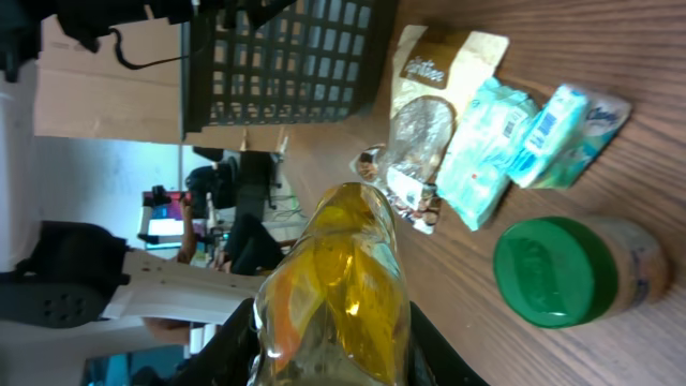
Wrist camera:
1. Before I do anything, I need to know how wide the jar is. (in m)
0.059 m or so.
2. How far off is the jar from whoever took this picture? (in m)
0.186 m from the camera.
